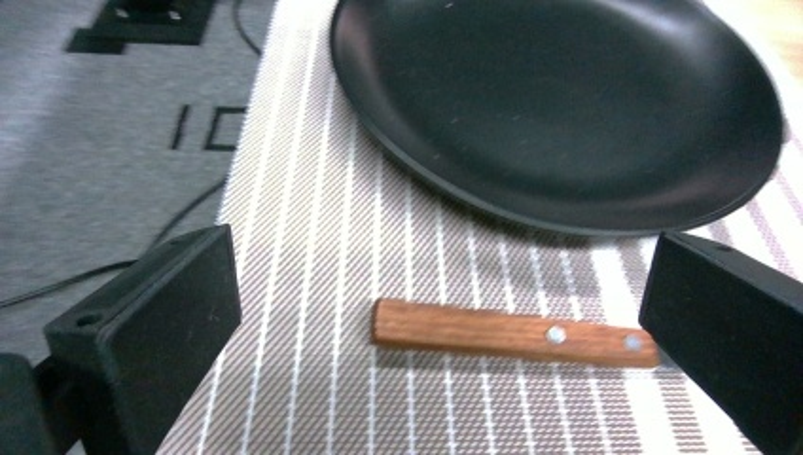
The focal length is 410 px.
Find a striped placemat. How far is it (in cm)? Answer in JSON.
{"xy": [322, 285], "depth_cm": 15.2}
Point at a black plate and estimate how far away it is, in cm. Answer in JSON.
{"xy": [557, 105], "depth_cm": 20.5}
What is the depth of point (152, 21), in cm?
116.7
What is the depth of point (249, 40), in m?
1.165
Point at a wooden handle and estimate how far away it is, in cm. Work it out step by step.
Position in the image: (512, 334)
Edges: (513, 357), (517, 315)
Size in the image = sqrt((517 - 513)^2 + (357 - 315)^2) = 42 px
Physical size: about 1.4 cm
Distance = focal length * physical size / size in the image = 410 * 1.4 / 42 = 13.7 cm
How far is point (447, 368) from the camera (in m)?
0.141
